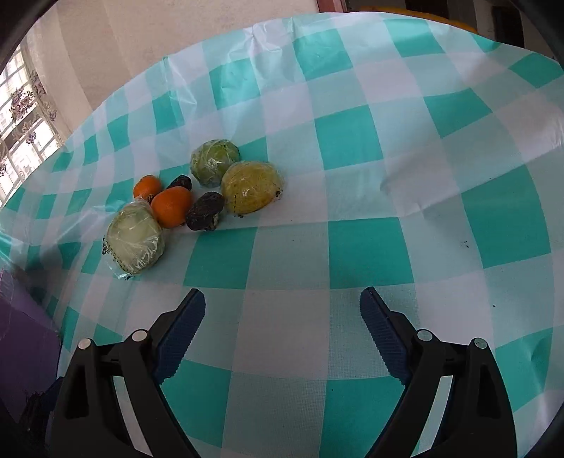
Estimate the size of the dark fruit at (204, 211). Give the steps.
True size: about 3.6 cm
Edges: (198, 230), (211, 191)
Apparent size = sqrt((211 - 198)^2 + (230 - 191)^2) = 41 px
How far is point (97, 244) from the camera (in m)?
0.241
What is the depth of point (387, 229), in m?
0.148
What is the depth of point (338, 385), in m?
0.095
